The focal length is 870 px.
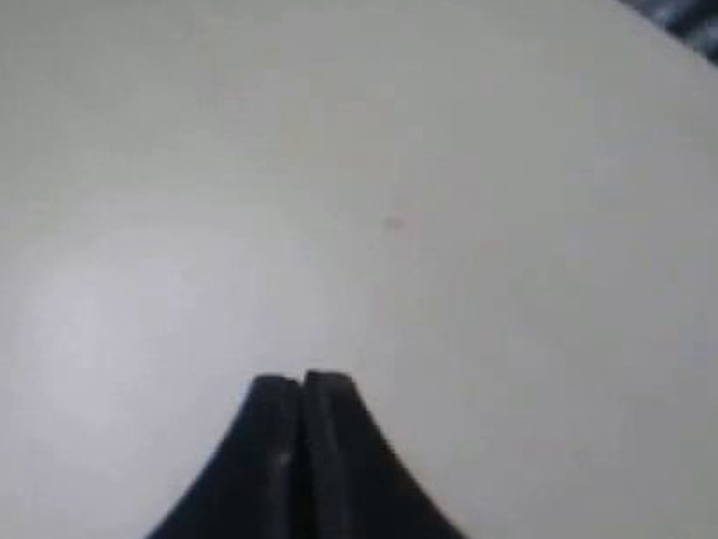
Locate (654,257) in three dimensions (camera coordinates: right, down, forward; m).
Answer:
(0.145, -0.007, 0.445)

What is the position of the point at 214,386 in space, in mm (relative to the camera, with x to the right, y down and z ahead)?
(-71, 58, 434)

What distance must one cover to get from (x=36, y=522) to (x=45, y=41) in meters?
0.328

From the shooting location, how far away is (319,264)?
463mm

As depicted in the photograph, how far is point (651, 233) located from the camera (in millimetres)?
452

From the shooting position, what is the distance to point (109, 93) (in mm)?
547

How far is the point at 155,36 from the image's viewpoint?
0.570 metres

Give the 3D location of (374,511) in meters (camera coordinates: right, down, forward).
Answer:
(0.001, 0.022, 0.084)

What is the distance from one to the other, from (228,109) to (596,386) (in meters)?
0.266

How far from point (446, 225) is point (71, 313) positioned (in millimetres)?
206

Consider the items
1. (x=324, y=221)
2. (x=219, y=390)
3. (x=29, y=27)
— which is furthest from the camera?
(x=29, y=27)

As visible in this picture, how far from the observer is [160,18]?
1.900ft

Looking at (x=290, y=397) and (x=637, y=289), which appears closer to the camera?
(x=290, y=397)

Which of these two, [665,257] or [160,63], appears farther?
[160,63]

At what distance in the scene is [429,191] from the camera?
479mm

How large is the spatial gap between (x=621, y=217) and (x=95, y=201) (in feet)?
0.955

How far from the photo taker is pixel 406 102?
0.515 metres

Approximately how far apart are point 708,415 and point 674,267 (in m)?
0.075

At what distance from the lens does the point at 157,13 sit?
582 mm

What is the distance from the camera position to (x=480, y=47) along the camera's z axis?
20.90 inches

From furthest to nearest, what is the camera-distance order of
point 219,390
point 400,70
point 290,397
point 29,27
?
point 29,27
point 400,70
point 219,390
point 290,397

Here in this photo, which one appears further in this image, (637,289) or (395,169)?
(395,169)

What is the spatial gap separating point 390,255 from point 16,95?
279 mm
